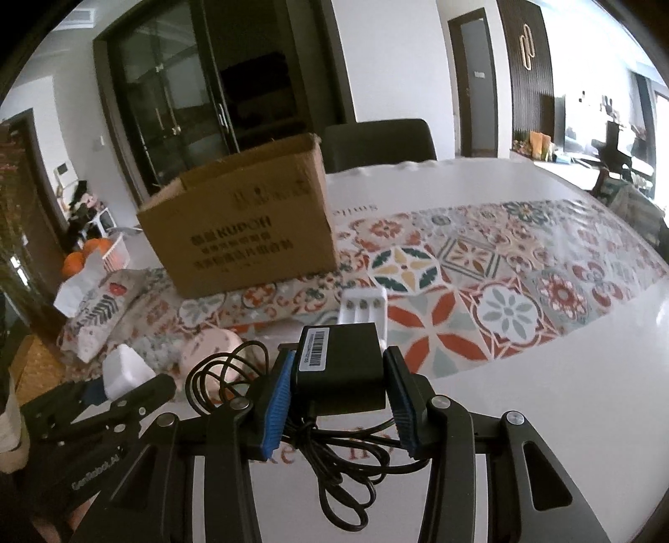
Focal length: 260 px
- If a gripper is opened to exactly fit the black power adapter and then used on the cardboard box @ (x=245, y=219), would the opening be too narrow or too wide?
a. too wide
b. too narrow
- b.
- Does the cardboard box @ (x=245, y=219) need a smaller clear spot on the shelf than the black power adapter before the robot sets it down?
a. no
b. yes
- a.
